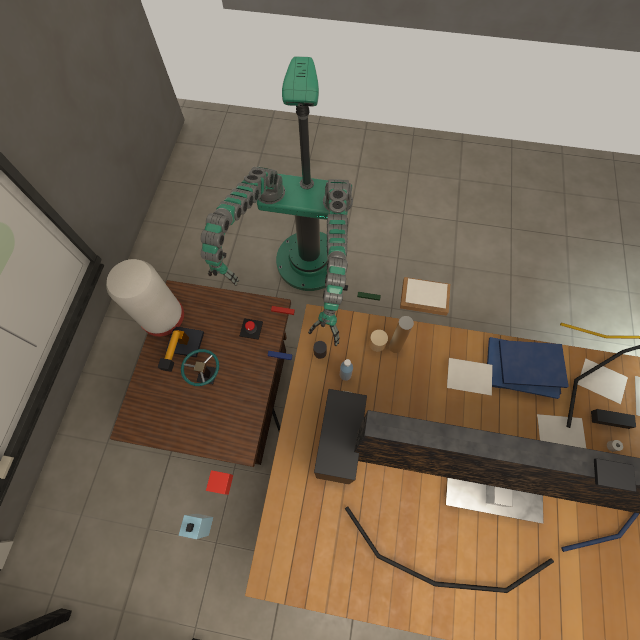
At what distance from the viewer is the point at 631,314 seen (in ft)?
10.655

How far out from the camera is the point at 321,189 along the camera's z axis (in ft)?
8.746

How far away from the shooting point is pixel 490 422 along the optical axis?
2.139m

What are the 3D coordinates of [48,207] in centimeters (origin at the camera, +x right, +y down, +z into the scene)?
(-146.4, -60.7, 229.9)

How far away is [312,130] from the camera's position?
13.176 ft

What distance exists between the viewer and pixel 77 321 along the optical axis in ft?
8.703

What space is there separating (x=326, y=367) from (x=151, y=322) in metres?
0.941

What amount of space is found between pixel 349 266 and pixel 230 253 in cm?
98.1

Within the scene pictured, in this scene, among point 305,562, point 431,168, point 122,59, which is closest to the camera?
point 305,562

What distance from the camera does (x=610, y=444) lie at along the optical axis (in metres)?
2.062

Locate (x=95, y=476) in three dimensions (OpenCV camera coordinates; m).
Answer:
(-1.493, 1.041, 2.834)

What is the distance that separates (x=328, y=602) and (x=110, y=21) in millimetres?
3633

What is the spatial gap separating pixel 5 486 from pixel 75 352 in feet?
3.227

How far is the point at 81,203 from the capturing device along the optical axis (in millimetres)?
2822

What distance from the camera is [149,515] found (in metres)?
2.738

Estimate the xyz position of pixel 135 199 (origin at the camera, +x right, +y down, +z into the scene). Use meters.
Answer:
(-1.495, -0.977, 3.454)

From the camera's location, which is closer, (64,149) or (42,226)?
(42,226)

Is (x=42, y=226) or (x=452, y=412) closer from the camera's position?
(x=452, y=412)

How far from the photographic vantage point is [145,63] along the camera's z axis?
129.49 inches

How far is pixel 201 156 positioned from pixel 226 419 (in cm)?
270.7

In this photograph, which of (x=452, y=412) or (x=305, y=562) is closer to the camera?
(x=305, y=562)

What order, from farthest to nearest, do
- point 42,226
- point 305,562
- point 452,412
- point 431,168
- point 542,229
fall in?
point 431,168 > point 542,229 > point 42,226 > point 452,412 > point 305,562

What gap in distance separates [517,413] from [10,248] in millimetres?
2670
